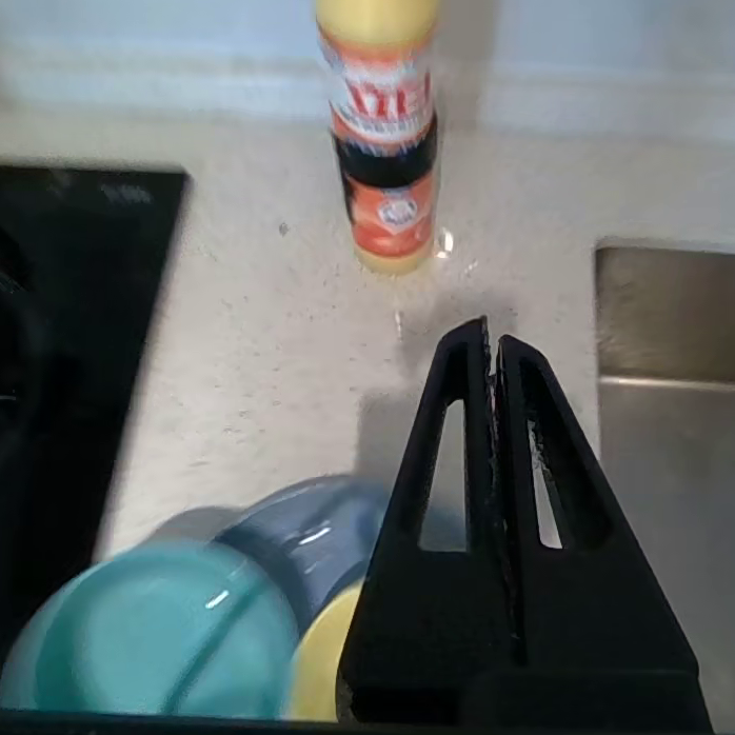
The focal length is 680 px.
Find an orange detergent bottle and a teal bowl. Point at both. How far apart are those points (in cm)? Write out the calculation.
Orange detergent bottle: pixel (377, 21), depth ≈ 24.9 cm
Teal bowl: pixel (161, 637), depth ≈ 32.4 cm
Offset across the image ≈ 27.7 cm
Depth offset = 32.4 - 24.9 = 7.5 cm
Straight-line distance = √(offset across the image² + depth offset²) = √(27.7² + 7.5²) = 28.7 cm
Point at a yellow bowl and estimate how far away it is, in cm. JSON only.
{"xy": [316, 663], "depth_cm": 30.0}
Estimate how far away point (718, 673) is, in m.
0.56
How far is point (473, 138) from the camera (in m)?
0.48
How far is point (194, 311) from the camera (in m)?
0.42
